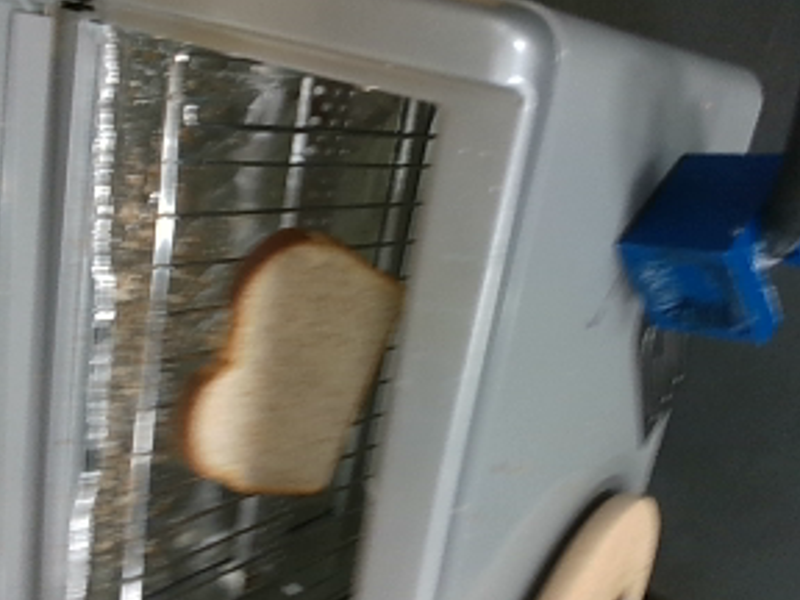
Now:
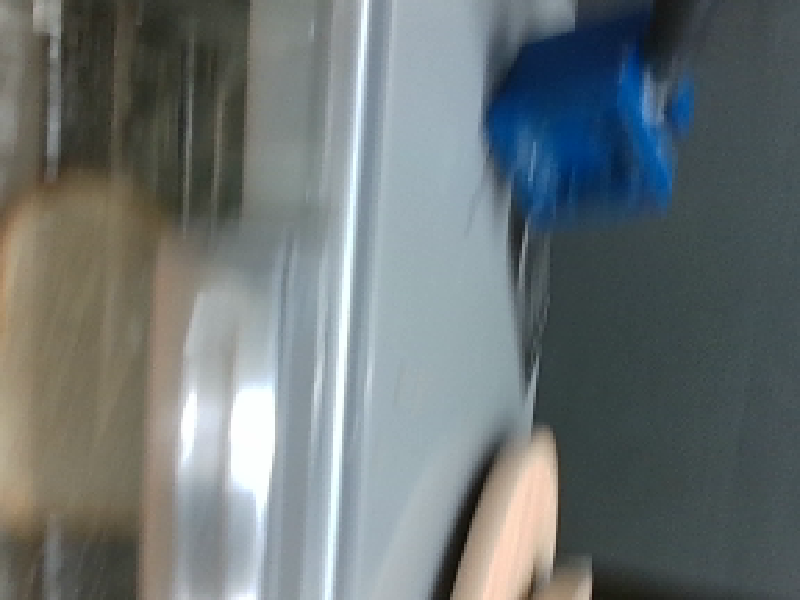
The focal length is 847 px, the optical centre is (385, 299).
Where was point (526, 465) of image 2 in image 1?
[614, 525]
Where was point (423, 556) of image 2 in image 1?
[506, 584]
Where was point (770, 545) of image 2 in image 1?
out of view
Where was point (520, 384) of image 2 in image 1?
[636, 445]
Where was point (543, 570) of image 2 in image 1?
out of view
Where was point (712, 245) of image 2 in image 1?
out of view
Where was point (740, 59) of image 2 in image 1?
out of view
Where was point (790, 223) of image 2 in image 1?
out of view
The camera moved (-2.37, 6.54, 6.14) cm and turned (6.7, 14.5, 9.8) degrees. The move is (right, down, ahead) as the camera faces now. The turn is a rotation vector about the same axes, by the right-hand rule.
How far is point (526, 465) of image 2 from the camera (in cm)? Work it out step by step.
Match in image 1: (614, 525)
Lens distortion: small
Without the rotation = (614, 525) rotated by (-6.7, -14.5, -9.8) degrees = (442, 599)
Shift in y = 599 - 465 = 134 px
Pixels from centre = 599 - 299 = 300 px
Depth = (focal length * move down - pixels from centre * move ahead) / shift = (847 * 6.54 - 300 * 6.14) / 134 = (5539.38 - 1842) / 134 = 3697.38 / 134 = 27.6 cm
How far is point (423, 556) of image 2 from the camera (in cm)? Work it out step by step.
Match in image 1: (506, 584)
Lens distortion: small
Without the rotation = (506, 584) rotated by (-6.7, -14.5, -9.8) degrees = (349, 688)
Shift in y = 688 - 556 = 132 px
Pixels from centre = 688 - 299 = 389 px
Depth = (focal length * move down - pixels from centre * move ahead) / shift = (847 * 6.54 - 389 * 6.14) / 132 = (5539.38 - 2388.46) / 132 = 3150.92 / 132 = 23.9 cm
